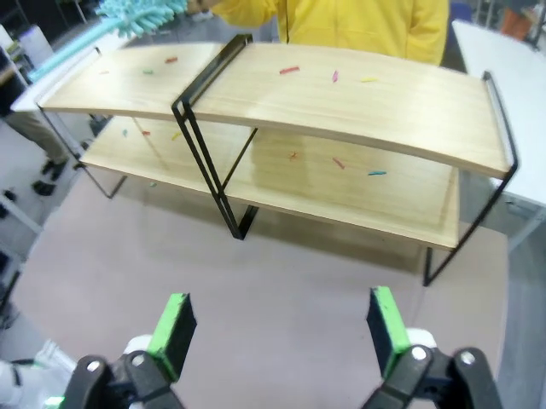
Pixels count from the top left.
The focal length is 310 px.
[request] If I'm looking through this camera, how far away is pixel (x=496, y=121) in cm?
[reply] Approximately 30.9 centimetres.
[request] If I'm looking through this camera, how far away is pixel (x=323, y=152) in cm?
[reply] Approximately 54.6 centimetres.
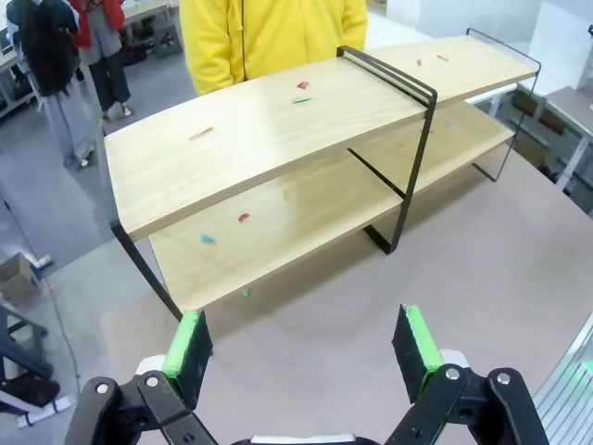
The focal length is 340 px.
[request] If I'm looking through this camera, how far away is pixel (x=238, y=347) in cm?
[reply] Approximately 55.7 centimetres.
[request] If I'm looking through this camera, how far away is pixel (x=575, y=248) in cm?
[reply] Approximately 64.6 centimetres.
